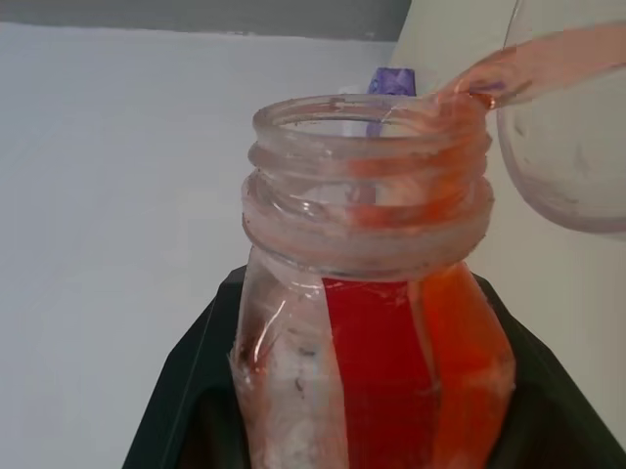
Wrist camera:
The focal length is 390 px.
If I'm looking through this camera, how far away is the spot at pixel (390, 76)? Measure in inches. 23.8 in
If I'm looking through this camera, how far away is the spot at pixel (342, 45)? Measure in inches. 32.3 in
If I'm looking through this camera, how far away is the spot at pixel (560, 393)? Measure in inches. 2.5 in
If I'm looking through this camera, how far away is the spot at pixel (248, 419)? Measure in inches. 2.4 in
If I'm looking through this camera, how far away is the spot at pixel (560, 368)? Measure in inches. 2.7 in
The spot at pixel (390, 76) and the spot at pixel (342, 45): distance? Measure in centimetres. 27.5 cm
